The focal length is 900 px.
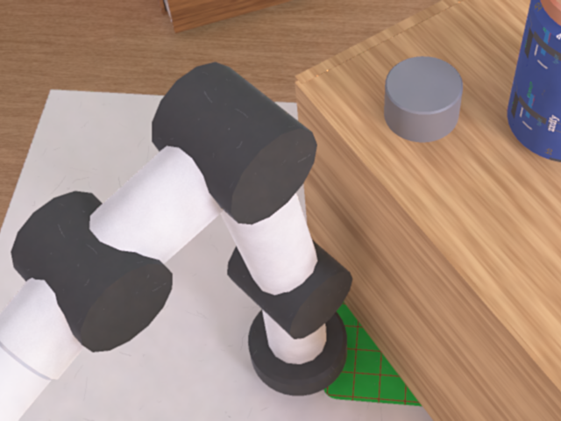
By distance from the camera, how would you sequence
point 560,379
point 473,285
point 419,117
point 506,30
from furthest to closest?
point 506,30, point 419,117, point 473,285, point 560,379

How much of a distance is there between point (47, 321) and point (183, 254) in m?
0.424

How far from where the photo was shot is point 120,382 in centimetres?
91.4

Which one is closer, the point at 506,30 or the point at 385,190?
the point at 385,190

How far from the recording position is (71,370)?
926 mm

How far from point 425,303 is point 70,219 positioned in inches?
11.76

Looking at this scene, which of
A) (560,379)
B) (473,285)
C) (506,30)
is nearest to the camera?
(560,379)

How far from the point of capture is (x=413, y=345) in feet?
2.648

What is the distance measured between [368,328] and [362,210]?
20.1cm

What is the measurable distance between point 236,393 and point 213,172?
39.9cm

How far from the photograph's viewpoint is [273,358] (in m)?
0.877

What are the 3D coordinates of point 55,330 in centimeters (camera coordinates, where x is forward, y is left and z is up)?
(57.3, 14.4, -7.7)

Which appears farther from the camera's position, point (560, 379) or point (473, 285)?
point (473, 285)

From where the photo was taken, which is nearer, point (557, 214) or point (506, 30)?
point (557, 214)

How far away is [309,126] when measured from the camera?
0.765m

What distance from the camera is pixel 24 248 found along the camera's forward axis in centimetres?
58.8

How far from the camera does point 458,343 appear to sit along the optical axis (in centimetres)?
70.4

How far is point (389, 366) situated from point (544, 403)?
298 millimetres

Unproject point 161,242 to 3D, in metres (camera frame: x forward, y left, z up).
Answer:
(0.579, 0.077, -0.021)

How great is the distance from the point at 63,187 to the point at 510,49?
555 mm

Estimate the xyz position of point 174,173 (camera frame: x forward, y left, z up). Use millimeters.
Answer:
(569, 67, 24)

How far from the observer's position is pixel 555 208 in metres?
0.658

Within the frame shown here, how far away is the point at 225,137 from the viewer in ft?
1.815
